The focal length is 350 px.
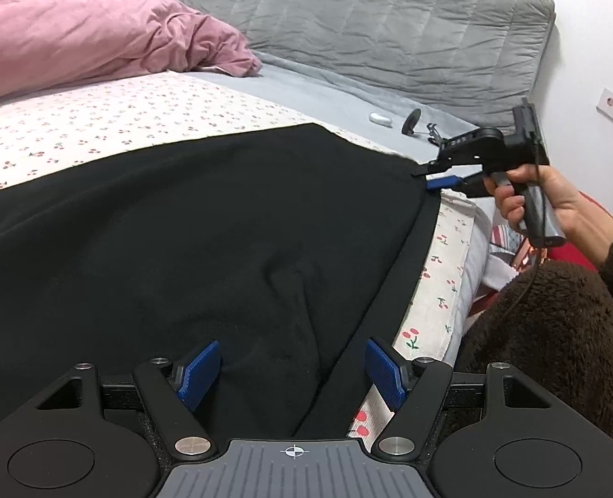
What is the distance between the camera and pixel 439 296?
0.23 meters

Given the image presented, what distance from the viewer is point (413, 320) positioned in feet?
0.68

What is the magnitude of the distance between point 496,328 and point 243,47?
36.74 inches

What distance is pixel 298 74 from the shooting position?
1.07 meters

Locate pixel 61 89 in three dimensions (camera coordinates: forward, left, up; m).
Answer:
(0.472, 0.455, 0.302)

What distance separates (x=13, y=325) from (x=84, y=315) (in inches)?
1.62

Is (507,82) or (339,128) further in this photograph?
(507,82)

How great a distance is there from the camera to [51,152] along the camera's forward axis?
0.27 m

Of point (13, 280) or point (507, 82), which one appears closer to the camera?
point (13, 280)

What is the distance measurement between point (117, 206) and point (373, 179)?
26.4cm

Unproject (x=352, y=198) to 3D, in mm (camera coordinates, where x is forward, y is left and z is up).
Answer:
(319, -43, 47)

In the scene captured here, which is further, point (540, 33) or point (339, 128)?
point (540, 33)

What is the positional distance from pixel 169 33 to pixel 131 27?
0.12 m

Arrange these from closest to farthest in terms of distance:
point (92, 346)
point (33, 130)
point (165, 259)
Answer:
point (92, 346), point (165, 259), point (33, 130)

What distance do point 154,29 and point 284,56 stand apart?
1.924 feet

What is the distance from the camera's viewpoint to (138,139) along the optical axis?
0.34m

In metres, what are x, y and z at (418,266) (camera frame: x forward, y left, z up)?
(0.254, -0.086, -0.013)

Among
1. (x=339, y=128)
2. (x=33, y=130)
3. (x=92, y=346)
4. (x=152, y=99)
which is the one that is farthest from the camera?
(x=339, y=128)

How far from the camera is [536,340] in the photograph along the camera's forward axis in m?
0.22

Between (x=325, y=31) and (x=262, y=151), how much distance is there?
96.2cm

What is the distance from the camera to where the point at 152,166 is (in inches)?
9.89

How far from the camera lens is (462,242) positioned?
31.9cm

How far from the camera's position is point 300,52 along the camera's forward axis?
1092mm
